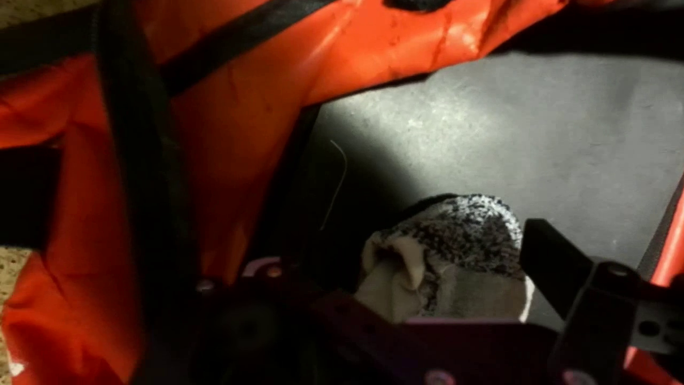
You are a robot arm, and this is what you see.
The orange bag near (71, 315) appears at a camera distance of 126mm.
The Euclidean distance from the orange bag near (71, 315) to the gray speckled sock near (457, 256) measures 141mm.
